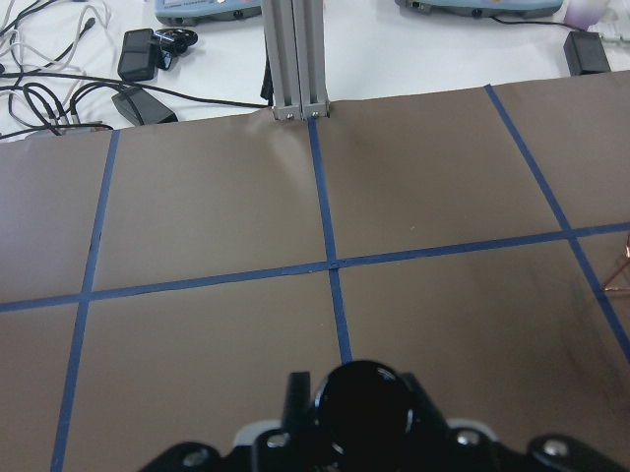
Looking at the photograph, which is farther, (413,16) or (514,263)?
(413,16)

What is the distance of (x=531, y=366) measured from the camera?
1.283 feet

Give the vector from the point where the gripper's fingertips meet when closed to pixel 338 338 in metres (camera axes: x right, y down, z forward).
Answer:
(0.006, 0.034, 0.252)

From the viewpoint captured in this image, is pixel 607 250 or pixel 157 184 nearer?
pixel 607 250

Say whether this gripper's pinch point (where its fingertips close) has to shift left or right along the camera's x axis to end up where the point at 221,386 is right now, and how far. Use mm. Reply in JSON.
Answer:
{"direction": "left", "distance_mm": 95}

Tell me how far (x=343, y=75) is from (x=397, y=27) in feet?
0.53

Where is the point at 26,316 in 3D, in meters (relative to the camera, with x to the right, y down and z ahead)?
(-0.281, 0.076, 0.438)

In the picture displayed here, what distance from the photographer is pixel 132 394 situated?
0.39m

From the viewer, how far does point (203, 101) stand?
0.72m

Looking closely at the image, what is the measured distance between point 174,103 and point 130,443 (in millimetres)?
520

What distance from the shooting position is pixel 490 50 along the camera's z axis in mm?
757

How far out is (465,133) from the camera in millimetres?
549

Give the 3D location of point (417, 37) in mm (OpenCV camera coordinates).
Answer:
(172, -345, 785)

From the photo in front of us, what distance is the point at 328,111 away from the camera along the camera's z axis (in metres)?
0.57

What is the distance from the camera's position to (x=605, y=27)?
760mm

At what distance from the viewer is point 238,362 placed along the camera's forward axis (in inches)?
15.92

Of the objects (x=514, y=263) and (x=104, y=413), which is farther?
(x=514, y=263)

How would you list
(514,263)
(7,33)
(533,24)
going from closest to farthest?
1. (514,263)
2. (533,24)
3. (7,33)

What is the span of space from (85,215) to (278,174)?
218mm

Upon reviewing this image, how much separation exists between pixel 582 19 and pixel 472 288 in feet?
1.97

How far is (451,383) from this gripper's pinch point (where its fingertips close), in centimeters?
25.6

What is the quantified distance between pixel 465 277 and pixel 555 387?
0.12 metres

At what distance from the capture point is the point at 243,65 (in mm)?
766

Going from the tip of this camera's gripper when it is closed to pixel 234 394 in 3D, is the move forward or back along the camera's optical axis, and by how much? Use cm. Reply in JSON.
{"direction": "forward", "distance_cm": 22.8}

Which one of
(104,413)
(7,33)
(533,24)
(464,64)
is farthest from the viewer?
(7,33)

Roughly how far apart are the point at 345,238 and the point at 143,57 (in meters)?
0.52

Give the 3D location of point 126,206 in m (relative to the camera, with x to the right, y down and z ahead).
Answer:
(-0.213, -0.034, 0.509)
